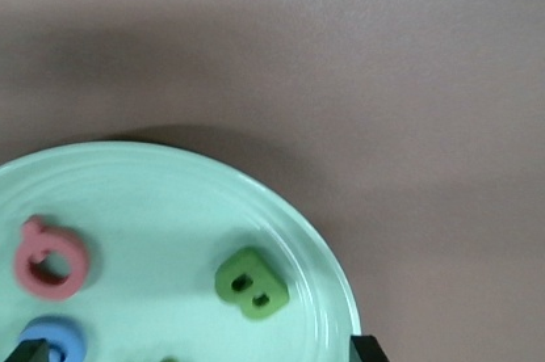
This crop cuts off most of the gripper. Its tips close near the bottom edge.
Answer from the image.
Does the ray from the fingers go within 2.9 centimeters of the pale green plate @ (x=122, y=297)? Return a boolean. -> False
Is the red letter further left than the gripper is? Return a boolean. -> True
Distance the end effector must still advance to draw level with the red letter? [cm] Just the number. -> 6.3
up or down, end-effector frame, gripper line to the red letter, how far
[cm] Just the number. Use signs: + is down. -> -0.9
